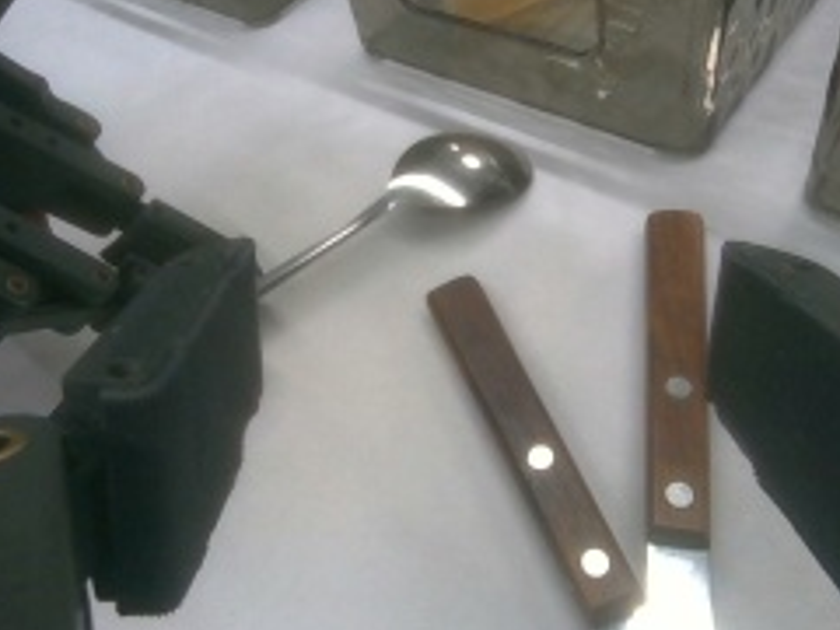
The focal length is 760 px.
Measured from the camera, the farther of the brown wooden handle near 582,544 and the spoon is the spoon.
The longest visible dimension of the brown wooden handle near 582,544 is 9.3 cm.
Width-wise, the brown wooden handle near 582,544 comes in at 1.3 cm.
